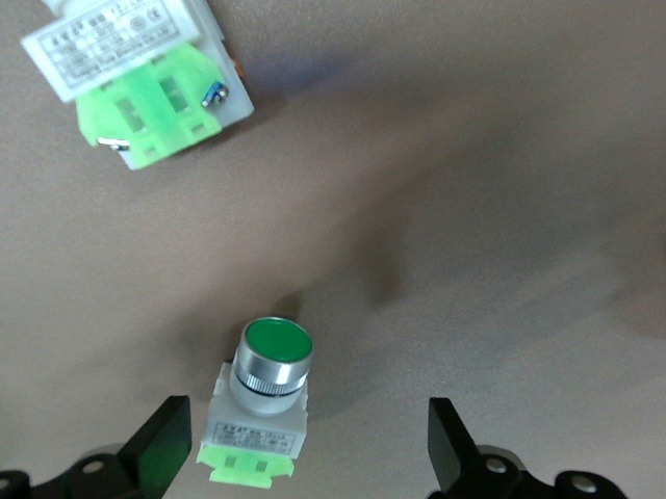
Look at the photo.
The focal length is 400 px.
The green button is roughly twenty-four millimetres across.
The distance from the camera to the green button is one hundred forty-five millimetres.
